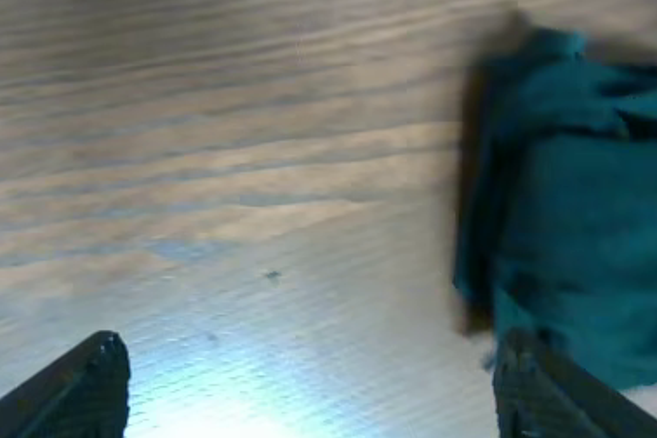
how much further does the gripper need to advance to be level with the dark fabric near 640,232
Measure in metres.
approximately 0.119 m
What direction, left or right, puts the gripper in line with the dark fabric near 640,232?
right
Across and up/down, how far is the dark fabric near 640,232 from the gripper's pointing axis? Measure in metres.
0.137 m to the right / 0.054 m down
